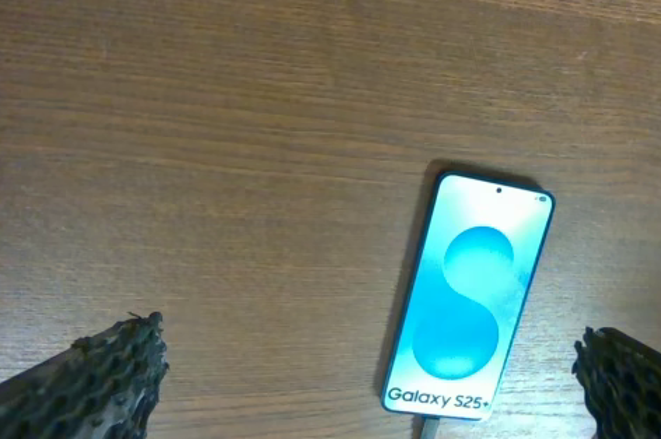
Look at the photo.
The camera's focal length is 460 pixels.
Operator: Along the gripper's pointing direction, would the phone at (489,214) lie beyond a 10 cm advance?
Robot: Yes.
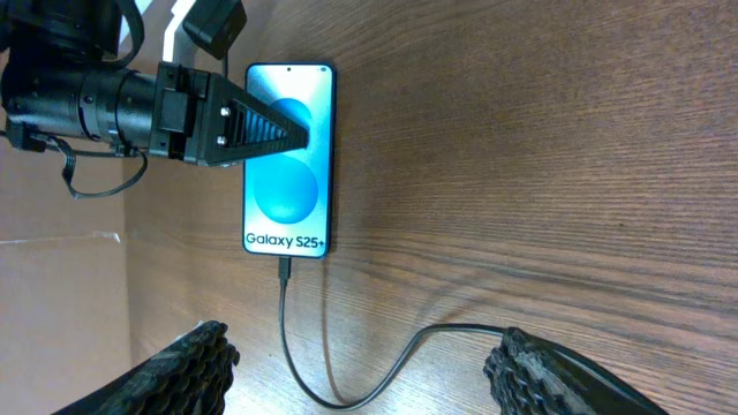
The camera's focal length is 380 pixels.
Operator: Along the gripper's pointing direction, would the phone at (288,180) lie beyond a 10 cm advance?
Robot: Yes.
